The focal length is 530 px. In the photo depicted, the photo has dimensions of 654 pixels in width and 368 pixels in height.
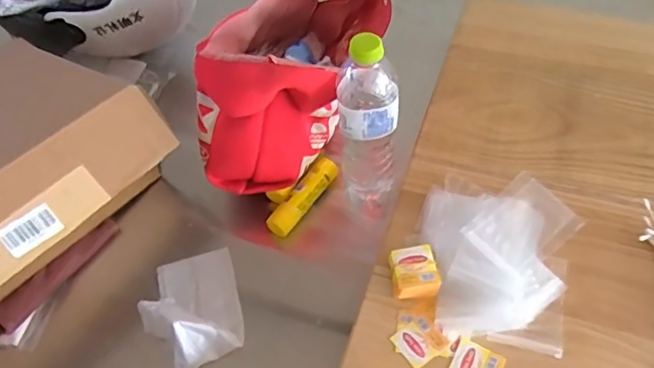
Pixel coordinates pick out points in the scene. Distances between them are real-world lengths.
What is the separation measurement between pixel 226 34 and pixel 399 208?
0.951ft

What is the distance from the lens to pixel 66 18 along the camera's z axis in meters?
0.72

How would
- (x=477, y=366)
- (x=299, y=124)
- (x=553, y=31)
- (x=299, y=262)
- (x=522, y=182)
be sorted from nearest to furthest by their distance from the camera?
(x=477, y=366)
(x=522, y=182)
(x=299, y=124)
(x=299, y=262)
(x=553, y=31)

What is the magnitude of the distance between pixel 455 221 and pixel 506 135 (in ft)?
0.52

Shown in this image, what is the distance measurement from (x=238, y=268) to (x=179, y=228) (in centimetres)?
10.3

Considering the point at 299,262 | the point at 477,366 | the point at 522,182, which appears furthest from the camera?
the point at 299,262

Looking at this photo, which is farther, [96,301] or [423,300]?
[96,301]

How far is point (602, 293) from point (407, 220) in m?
0.21

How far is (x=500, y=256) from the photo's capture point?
20.47 inches

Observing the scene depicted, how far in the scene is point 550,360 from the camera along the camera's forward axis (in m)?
0.48

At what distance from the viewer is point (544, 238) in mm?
529

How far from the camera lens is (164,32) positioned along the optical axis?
2.576ft

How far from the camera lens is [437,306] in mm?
516

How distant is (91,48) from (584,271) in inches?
27.40

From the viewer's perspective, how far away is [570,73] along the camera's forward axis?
70.2cm

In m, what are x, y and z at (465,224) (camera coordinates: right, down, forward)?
(0.145, 0.042, 0.550)

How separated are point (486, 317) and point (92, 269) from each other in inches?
17.95

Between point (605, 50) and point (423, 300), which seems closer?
point (423, 300)

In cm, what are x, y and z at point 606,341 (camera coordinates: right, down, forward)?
(25.8, 14.5, 48.3)

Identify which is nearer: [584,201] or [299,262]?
[584,201]

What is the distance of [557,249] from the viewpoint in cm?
52.2

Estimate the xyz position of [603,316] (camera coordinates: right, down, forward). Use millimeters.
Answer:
(263, 126, 497)

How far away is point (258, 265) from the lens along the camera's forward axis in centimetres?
68.9
